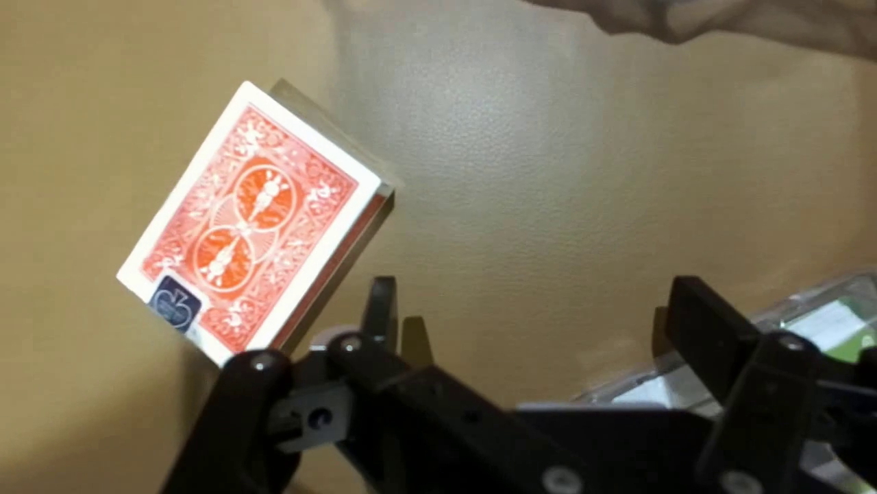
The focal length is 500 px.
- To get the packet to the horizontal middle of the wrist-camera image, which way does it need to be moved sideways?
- Left.
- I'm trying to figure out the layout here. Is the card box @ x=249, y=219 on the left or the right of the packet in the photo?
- Left.
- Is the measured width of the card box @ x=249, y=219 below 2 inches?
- Nope.
